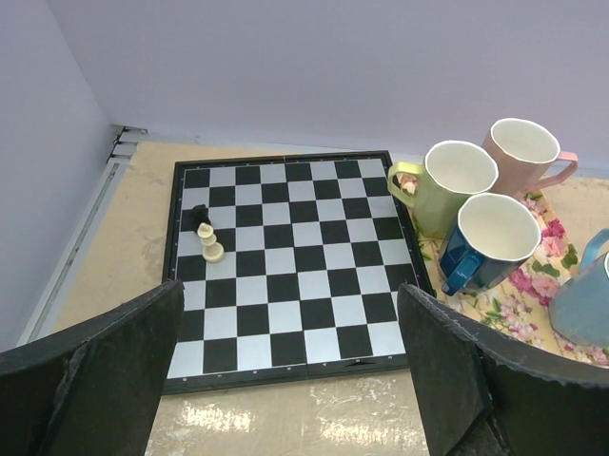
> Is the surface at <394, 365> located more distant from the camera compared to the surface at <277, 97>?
No.
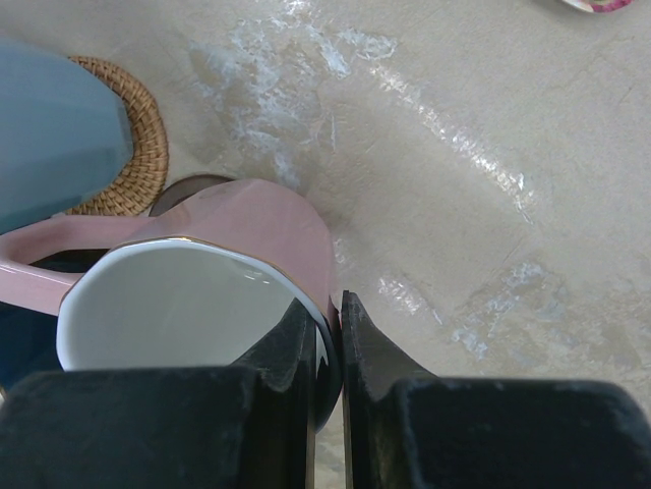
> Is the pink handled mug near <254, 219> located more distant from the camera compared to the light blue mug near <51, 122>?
No.
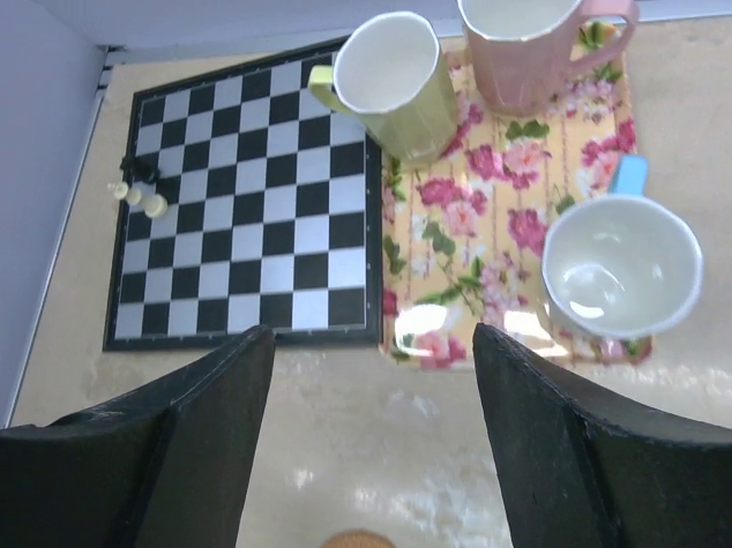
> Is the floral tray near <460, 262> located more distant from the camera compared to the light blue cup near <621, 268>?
Yes.
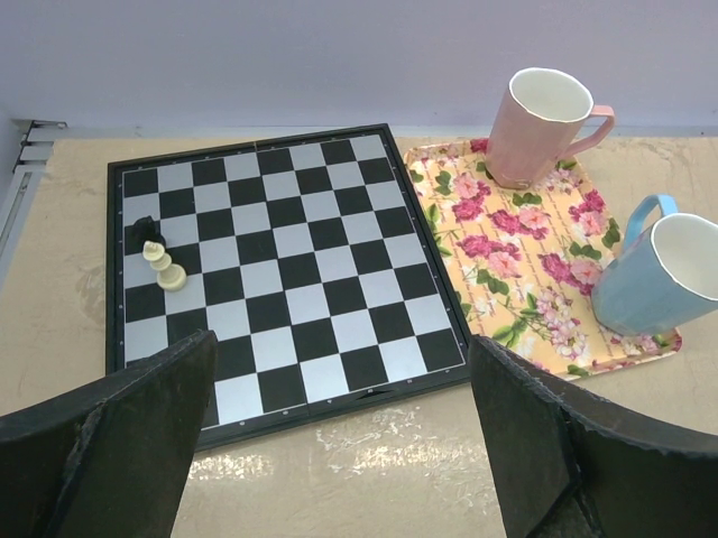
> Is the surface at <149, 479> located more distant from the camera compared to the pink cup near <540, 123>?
No.
